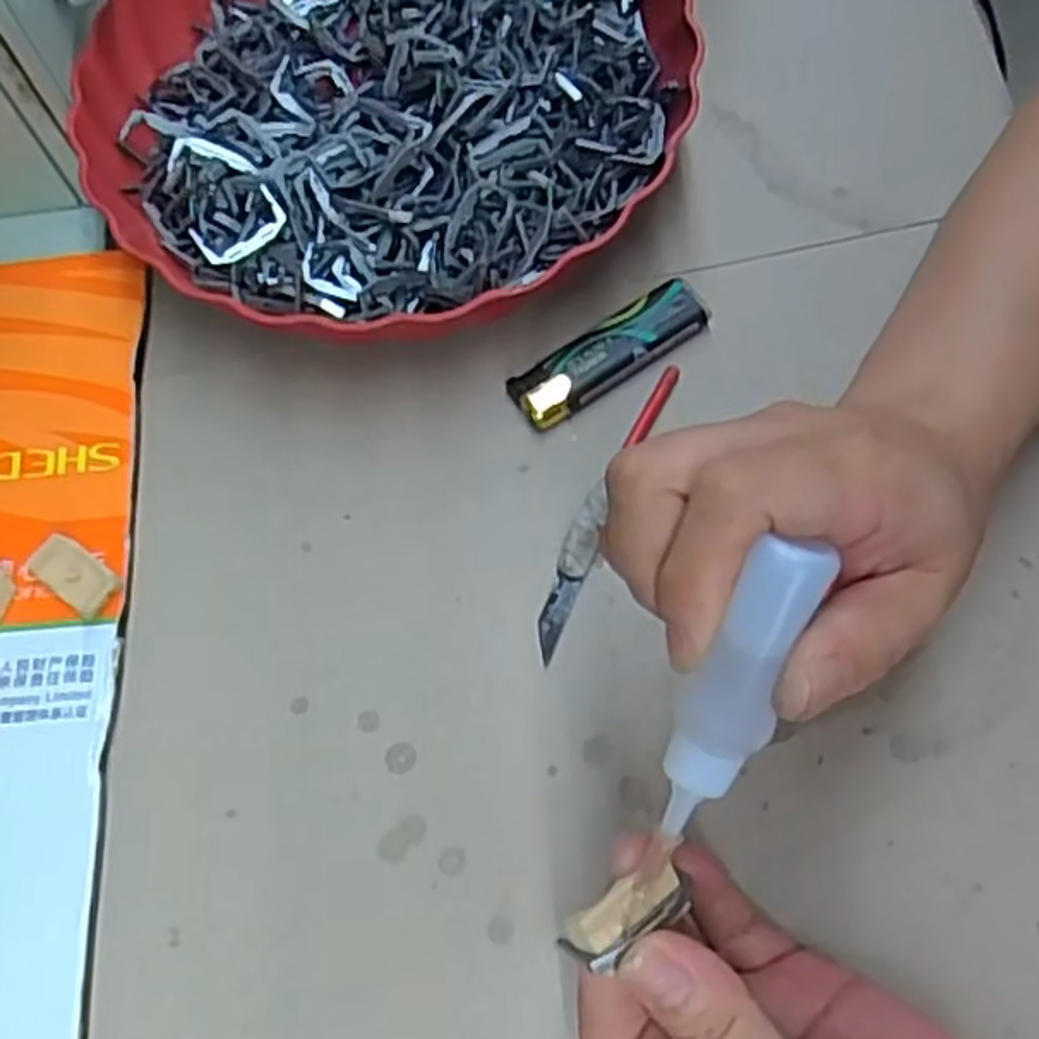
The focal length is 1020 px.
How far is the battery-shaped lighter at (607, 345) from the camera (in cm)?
38.8
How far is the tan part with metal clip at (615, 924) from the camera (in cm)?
25.2
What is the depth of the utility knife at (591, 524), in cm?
36.7
